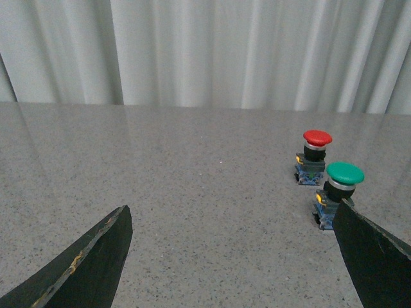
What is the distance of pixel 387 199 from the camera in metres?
0.354

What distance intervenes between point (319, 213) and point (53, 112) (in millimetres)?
652

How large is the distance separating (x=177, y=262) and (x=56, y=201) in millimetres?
195

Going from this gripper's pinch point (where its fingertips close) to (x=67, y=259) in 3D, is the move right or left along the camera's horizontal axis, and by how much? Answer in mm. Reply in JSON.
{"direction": "left", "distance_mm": 48}

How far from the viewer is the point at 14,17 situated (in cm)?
59.3

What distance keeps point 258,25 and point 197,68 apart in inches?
6.75

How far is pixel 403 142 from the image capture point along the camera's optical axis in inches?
20.40

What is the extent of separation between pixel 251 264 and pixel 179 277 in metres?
0.073

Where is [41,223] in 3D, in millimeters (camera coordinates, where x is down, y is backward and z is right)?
(78, -304, -196)

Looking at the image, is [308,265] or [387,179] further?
[387,179]

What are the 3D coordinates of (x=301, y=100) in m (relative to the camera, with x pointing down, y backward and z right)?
(-0.150, -0.666, 0.251)

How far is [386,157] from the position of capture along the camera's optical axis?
0.462 m

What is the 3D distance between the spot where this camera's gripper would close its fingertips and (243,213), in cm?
23.2

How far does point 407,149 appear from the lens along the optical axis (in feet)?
1.604

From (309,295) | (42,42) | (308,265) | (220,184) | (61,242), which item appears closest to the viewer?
(309,295)

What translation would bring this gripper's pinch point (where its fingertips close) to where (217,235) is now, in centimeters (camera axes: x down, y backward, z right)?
(7.0, -18.8, 0.3)

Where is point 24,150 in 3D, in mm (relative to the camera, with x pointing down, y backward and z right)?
(-12, -466, -331)

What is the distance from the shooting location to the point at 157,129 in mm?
557

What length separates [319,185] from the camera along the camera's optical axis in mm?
380

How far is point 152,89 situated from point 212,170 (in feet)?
1.218

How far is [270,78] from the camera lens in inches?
25.74

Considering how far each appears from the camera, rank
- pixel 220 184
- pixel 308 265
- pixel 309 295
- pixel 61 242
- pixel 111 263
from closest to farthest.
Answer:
pixel 111 263 < pixel 309 295 < pixel 308 265 < pixel 61 242 < pixel 220 184

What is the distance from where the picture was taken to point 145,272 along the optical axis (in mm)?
247

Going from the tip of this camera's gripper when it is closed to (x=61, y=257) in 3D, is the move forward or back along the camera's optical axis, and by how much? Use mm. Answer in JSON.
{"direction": "back", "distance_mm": 32}

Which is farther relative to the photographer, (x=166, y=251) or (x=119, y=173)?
(x=119, y=173)

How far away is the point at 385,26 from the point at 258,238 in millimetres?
609

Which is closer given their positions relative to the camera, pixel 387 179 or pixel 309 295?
pixel 309 295
